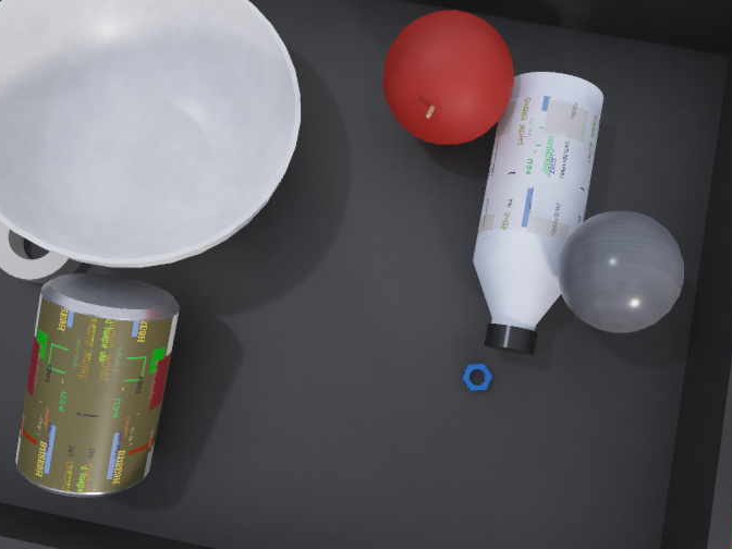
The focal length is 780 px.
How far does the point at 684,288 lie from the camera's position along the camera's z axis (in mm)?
490

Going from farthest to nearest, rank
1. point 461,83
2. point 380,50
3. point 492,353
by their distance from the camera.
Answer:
point 380,50 → point 492,353 → point 461,83

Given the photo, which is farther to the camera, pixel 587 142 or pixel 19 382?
pixel 19 382

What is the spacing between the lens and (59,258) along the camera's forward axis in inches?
19.63

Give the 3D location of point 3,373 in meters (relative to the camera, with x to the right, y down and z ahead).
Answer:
(-0.234, 0.064, 0.509)

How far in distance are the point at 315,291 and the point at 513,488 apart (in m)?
0.176

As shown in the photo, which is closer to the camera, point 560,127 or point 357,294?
point 560,127

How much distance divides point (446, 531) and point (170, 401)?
191 mm

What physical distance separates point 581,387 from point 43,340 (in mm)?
316

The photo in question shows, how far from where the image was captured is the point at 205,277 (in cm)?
51.0

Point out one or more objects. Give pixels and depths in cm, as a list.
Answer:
- bowl (124, 123): 51.6 cm
- can (95, 383): 41.4 cm
- bottle (534, 200): 44.2 cm
- ball (620, 271): 38.9 cm

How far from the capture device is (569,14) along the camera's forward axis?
504 mm

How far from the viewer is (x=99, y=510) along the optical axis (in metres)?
0.491

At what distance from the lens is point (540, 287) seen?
44.3 centimetres

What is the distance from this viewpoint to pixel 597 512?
1.549 ft

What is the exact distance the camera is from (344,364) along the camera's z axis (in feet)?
1.627

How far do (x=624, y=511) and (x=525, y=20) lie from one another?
0.326 meters

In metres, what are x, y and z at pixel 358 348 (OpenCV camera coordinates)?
(-0.004, 0.047, 0.497)
